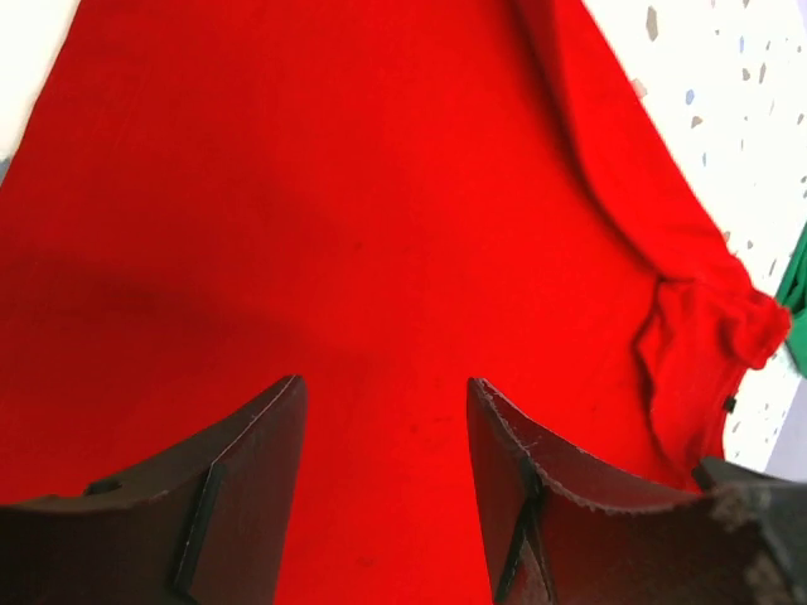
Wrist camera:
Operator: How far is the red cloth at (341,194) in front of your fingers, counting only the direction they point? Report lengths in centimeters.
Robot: around 8.9cm
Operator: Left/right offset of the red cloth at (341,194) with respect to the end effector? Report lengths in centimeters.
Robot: left by 2.0cm
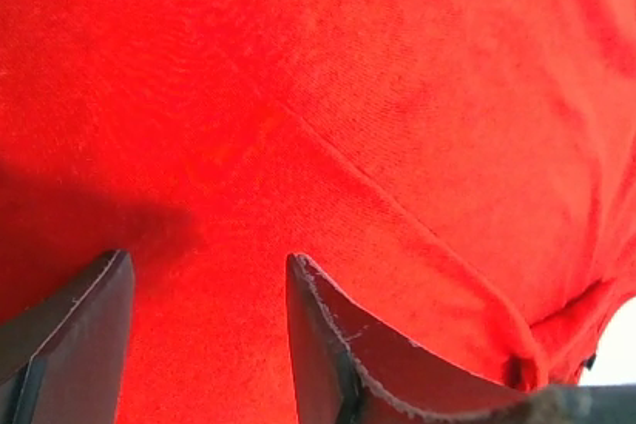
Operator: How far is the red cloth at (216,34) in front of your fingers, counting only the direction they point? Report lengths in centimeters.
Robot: around 4.3cm
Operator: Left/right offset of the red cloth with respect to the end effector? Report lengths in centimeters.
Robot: right by 0.3cm
